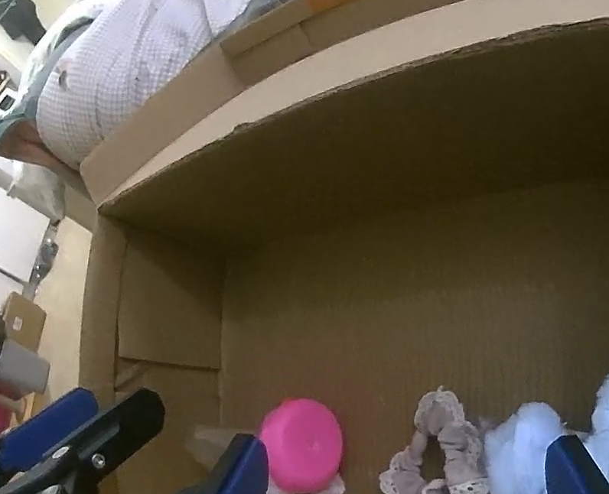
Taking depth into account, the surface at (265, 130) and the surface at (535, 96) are 0.10 meters apart.
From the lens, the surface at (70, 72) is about 0.49 meters away.
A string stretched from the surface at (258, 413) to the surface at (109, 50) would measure 0.46 meters.
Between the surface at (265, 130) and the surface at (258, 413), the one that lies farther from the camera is the surface at (258, 413).
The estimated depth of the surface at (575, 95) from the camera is 0.14 meters.
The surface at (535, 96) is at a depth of 0.14 meters.
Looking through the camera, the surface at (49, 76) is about 0.51 meters away.
